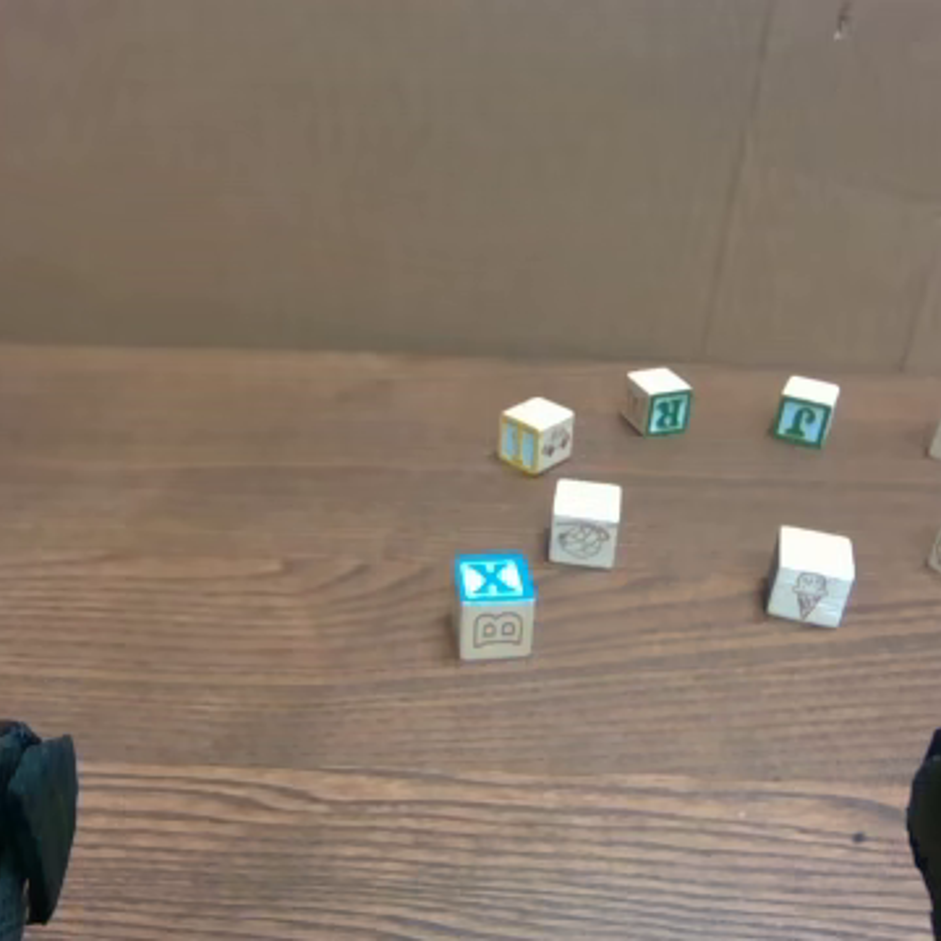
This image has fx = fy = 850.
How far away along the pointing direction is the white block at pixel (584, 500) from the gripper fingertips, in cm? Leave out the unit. 28.2
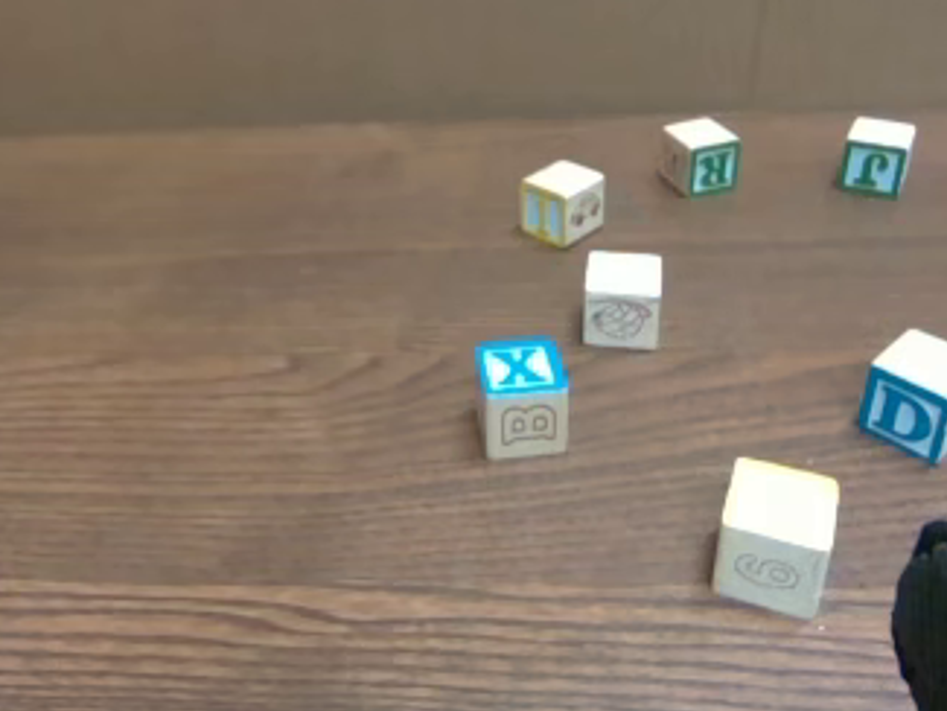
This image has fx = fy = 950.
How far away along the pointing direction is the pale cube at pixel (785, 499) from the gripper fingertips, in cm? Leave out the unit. 14.5
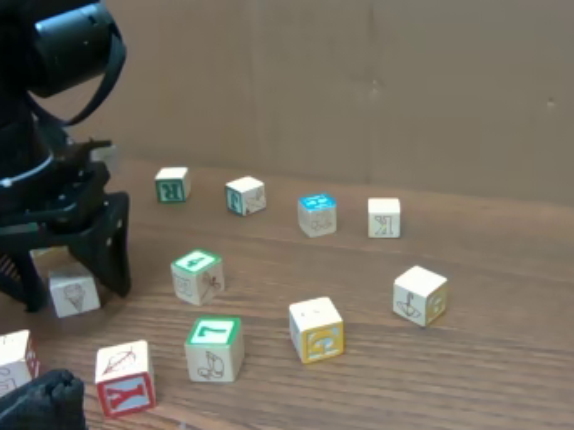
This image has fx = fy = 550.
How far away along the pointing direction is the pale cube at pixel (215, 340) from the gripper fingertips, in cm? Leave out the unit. 20.4
